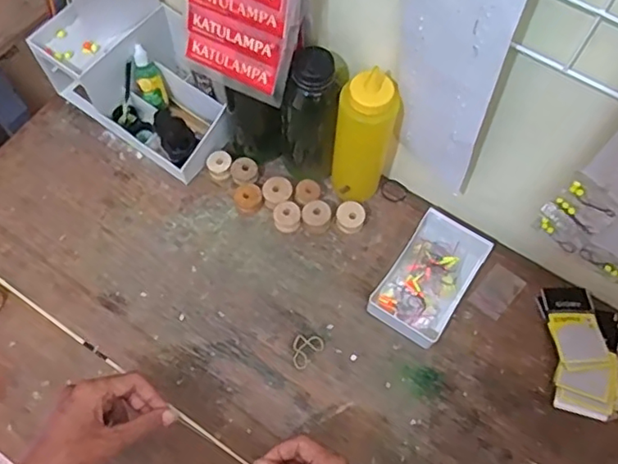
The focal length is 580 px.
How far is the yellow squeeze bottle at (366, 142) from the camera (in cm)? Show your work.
Edge pixels: (373, 66), (358, 202)
Actual span ≈ 14.8 cm
Apparent span = √((373 − 358)² + (202 − 66)²) = 137 px
Distance from the camera = focal length × actual span ÷ apparent span = 580 × 14.8 ÷ 137 = 62.7 cm
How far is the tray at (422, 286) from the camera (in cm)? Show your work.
Edge pixels: (460, 224), (396, 330)
Actual span ≈ 14.1 cm
Apparent span = √((460 − 396)² + (330 − 224)²) = 124 px
Distance from the camera = focal length × actual span ÷ apparent span = 580 × 14.1 ÷ 124 = 66.0 cm
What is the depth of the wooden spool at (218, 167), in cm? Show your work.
Edge pixels: (219, 150), (219, 181)
Actual span ≈ 3.9 cm
Apparent span = 181 − 150 = 31 px
Distance from the camera = focal length × actual span ÷ apparent span = 580 × 3.9 ÷ 31 = 73.0 cm
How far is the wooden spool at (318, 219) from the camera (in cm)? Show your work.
Edge pixels: (316, 199), (316, 234)
Actual span ≈ 4.1 cm
Apparent span = 234 − 199 = 35 px
Distance from the camera = focal length × actual span ÷ apparent span = 580 × 4.1 ÷ 35 = 67.9 cm
